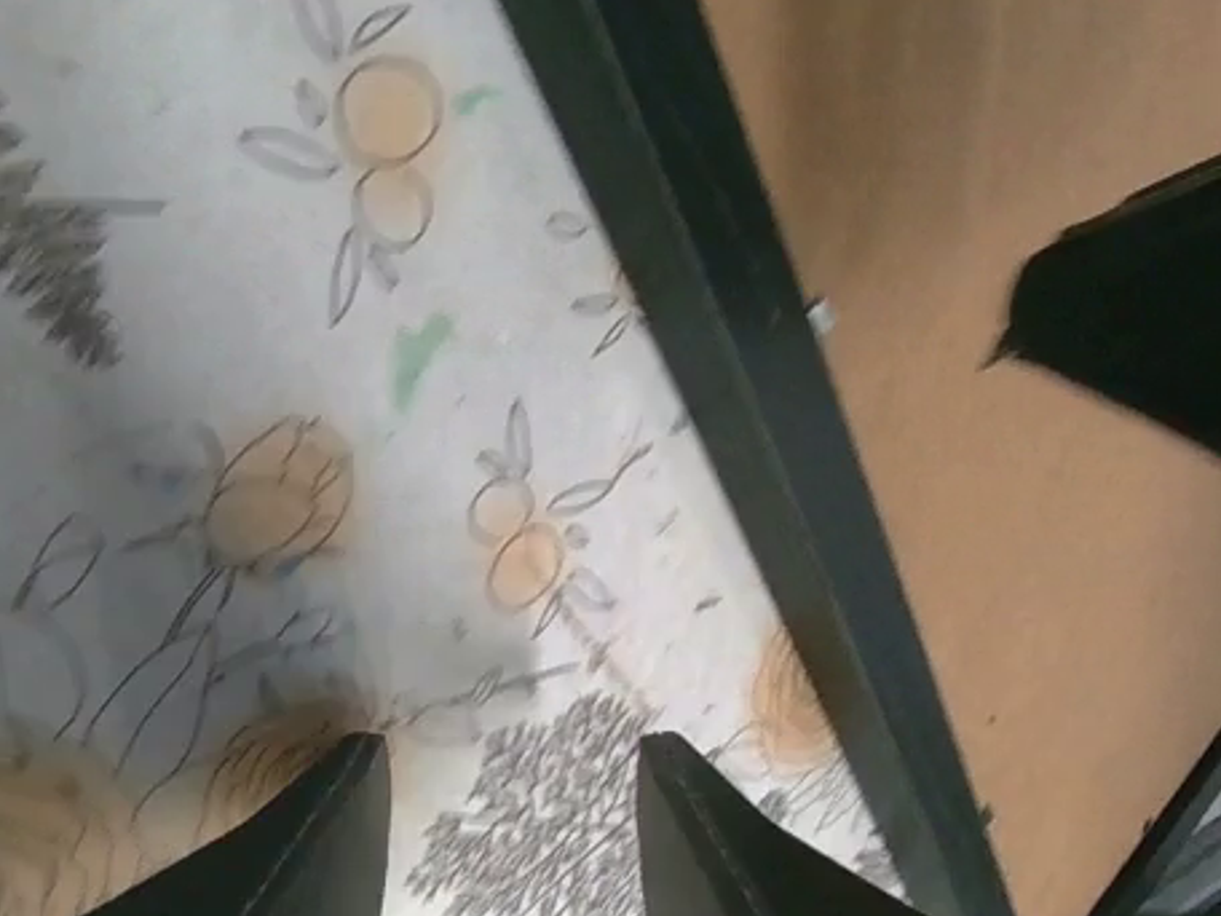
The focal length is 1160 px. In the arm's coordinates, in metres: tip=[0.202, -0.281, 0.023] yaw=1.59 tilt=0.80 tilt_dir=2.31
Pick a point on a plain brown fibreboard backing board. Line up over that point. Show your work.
Plain brown fibreboard backing board: pixel (978, 84)
Spot straight below the gripper: (456, 707)
Offset right in the image ≈ 0.087 m
Offset up in the image ≈ 0.081 m
Image right, in the arm's axes = (cos(yaw), sin(yaw)) = (cos(1.59), sin(1.59)) = (-0.019, 1.000)
Image up, in the arm's axes = (-sin(yaw), cos(yaw)) = (-1.000, -0.019)
Move = offset right · image right + offset up · image up = 0.087 · (-0.019, 1.000) + 0.081 · (-1.000, -0.019) = (-0.083, 0.085) m
Goal = tip + move = (0.202, -0.281) + (-0.083, 0.085) = (0.119, -0.196) m
Length of the move = √((-0.083)² + 0.085²) = 0.119 m
Lined up before the move (within 0.02 m)? 0.119 ≥ 0.02, so no
